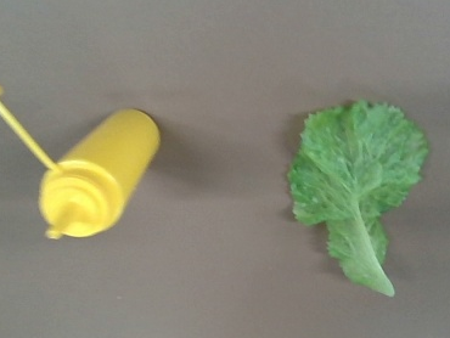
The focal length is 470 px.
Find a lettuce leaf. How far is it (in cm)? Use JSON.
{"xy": [360, 156], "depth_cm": 38.7}
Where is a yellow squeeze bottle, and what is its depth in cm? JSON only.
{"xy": [88, 187], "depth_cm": 26.3}
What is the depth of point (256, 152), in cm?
40.8
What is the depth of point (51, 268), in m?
0.455
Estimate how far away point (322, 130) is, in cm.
38.0
